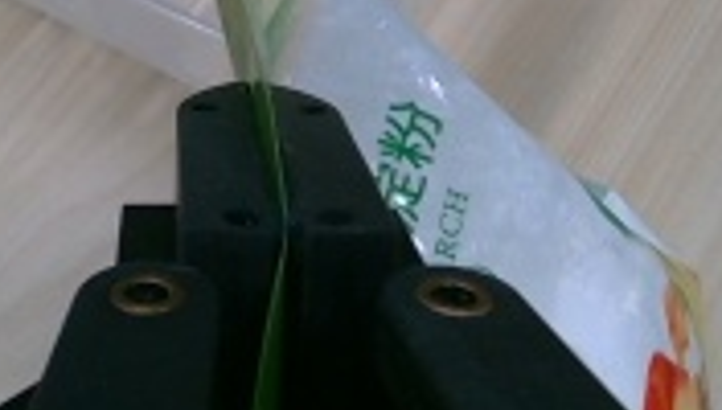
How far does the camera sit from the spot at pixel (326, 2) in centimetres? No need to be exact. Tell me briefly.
Roughly 15 centimetres from the viewpoint.
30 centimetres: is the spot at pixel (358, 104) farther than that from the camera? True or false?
False.
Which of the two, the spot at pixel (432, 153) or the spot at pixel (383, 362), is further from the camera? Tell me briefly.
The spot at pixel (432, 153) is further.
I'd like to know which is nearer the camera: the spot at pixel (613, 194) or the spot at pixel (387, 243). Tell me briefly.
Should be the spot at pixel (387, 243).
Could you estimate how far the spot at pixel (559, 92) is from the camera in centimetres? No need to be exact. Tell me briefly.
That's 29 centimetres.
